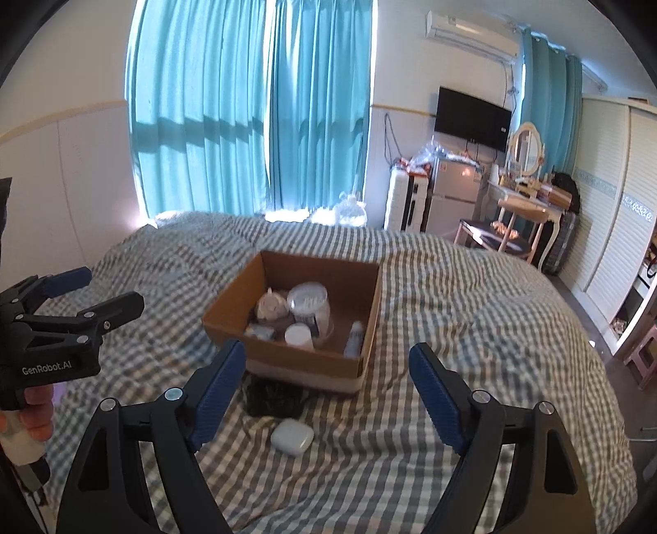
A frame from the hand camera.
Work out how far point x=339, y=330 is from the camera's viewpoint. 429 mm
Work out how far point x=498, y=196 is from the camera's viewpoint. 1748 mm
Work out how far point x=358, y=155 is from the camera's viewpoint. 2184 mm
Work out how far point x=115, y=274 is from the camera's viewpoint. 504 mm
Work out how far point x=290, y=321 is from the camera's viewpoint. 420 mm
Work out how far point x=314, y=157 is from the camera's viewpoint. 2233 mm
